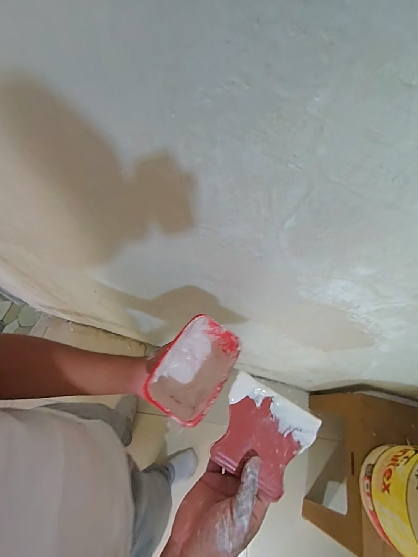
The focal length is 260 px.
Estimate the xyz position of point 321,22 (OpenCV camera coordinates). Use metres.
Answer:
(0.082, -0.187, 0.187)

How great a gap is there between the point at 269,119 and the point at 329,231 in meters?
0.176

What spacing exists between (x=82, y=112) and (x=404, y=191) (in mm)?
442

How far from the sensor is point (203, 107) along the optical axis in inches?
10.37

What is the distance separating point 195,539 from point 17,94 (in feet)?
1.813

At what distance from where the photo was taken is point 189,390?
448mm

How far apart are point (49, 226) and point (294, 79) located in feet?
1.983

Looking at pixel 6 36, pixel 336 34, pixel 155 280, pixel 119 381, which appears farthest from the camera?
pixel 155 280

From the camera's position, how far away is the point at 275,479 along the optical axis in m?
0.309

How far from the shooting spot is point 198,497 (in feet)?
1.005

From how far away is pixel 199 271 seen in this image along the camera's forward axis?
0.580 meters

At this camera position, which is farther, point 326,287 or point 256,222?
point 326,287

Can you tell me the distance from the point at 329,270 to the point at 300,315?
20.2cm

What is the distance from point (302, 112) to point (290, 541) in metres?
1.571

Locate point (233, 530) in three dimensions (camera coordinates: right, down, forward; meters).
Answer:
(0.025, 0.255, 0.260)

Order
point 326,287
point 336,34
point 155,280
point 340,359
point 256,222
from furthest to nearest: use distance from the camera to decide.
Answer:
point 340,359, point 155,280, point 326,287, point 256,222, point 336,34

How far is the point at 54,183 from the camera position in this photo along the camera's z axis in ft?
1.700

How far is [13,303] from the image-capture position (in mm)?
1319

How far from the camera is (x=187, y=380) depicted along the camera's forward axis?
1.500 feet

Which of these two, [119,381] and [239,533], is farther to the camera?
[119,381]

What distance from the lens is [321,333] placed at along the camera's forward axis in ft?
2.200

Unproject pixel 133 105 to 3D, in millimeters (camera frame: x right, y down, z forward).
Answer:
(-117, -269, 398)

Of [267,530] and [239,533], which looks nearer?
[239,533]
